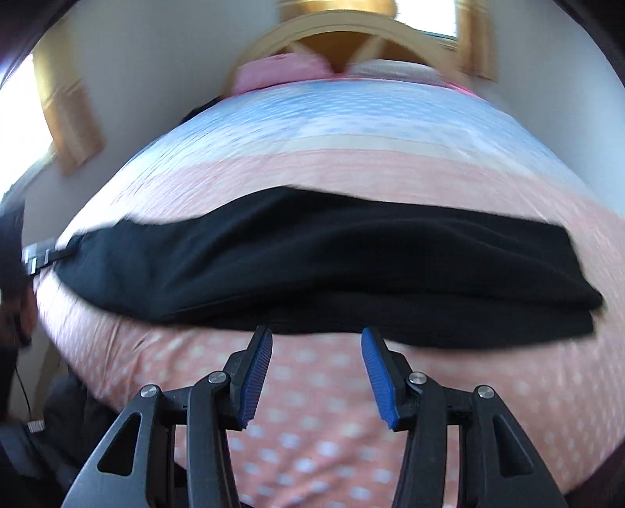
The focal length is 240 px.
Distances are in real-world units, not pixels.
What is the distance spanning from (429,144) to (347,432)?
0.449 meters

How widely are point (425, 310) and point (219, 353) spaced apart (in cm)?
15.4

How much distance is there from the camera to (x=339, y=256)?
0.572 feet

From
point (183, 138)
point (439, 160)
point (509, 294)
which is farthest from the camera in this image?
point (183, 138)

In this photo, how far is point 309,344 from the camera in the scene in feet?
0.516

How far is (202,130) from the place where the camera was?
2.088ft

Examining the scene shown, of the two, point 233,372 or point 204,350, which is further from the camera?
point 204,350

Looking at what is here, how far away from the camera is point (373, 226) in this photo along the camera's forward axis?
17.2 centimetres

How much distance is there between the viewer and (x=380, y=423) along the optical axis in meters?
0.120

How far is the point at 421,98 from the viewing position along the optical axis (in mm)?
645

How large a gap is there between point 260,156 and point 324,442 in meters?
0.421

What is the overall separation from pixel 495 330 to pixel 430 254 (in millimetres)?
79

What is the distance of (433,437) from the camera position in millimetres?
43

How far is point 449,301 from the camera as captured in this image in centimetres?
15.5

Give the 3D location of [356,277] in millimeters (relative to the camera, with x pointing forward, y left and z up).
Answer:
(169, -28, -6)

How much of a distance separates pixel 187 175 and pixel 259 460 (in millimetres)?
474

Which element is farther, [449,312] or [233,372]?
[449,312]

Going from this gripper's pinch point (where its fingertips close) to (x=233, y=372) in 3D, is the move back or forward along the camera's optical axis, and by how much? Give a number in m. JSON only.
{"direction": "back", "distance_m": 0.052}

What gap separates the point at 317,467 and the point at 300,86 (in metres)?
1.333

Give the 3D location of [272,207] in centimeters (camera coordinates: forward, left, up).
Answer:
(21.2, 4.0, 5.6)

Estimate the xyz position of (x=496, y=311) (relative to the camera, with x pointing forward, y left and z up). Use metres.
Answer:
(0.144, -0.138, -0.033)

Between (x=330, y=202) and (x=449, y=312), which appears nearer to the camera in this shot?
(x=449, y=312)

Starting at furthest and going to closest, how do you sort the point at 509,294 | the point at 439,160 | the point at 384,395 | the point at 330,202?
the point at 439,160, the point at 330,202, the point at 509,294, the point at 384,395

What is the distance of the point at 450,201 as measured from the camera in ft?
0.791

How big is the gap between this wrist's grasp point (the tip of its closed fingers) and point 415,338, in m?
0.067

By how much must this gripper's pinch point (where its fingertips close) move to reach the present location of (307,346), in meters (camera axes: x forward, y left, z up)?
(0.027, 0.007, -0.016)

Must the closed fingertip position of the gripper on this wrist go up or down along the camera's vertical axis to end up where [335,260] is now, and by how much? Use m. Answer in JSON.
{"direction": "up", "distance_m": 0.042}
